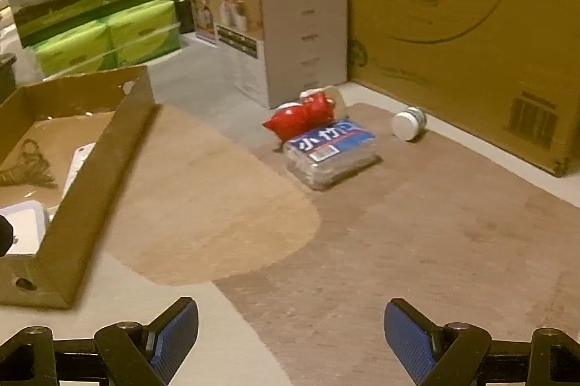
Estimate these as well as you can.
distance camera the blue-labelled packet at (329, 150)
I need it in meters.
0.388

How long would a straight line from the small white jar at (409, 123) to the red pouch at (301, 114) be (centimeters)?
12.0

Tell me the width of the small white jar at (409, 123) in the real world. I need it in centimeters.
4.0

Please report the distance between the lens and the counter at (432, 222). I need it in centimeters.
35.1

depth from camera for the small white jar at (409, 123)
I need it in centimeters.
43.1

